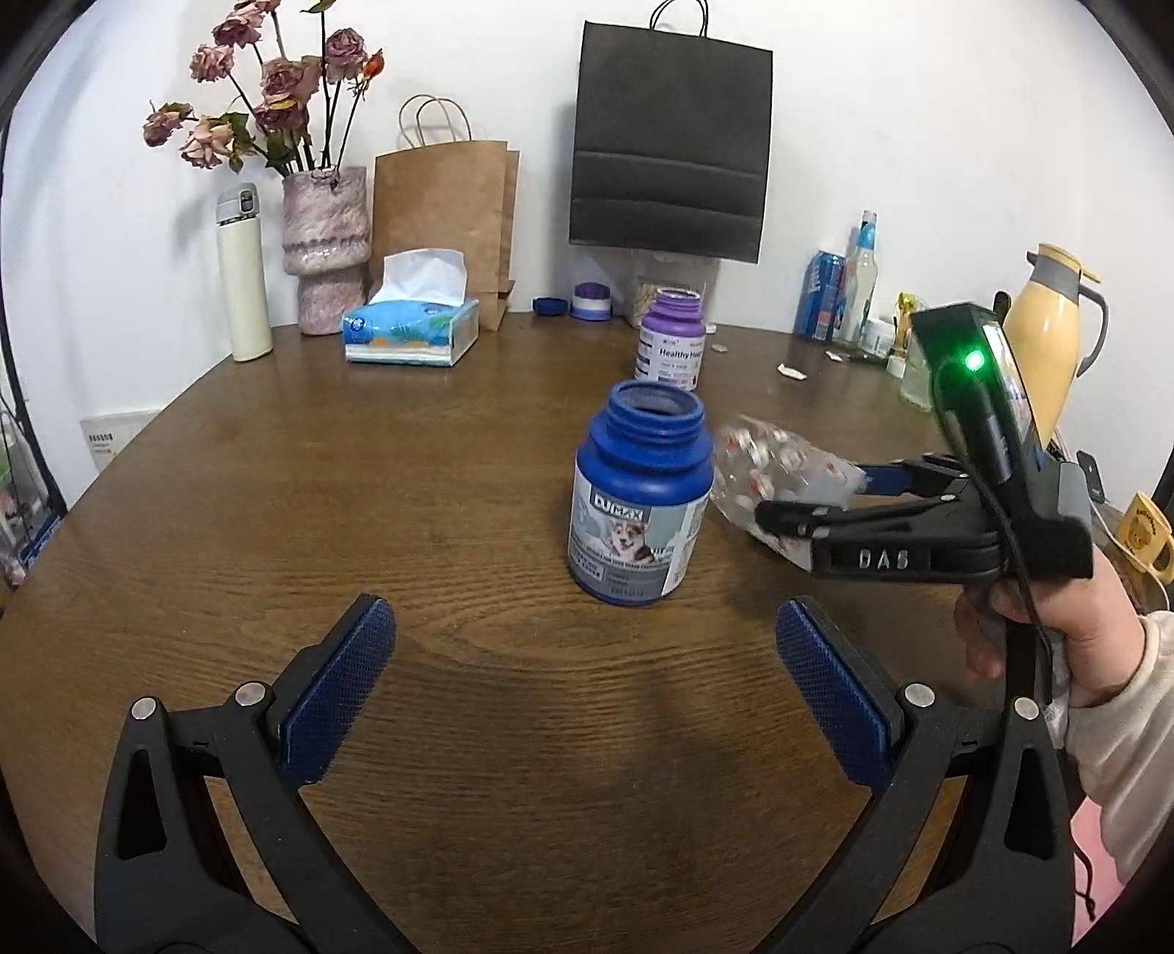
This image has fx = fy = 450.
- If both were the same real size, which would look smaller in the photo: the blue bottle located at (642, 461) or the purple jar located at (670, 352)?
- The purple jar.
- Assuming the blue bottle located at (642, 461) and the purple jar were identical in real size, which would cover more pixels, the purple jar or the blue bottle located at (642, 461)?
- The blue bottle.
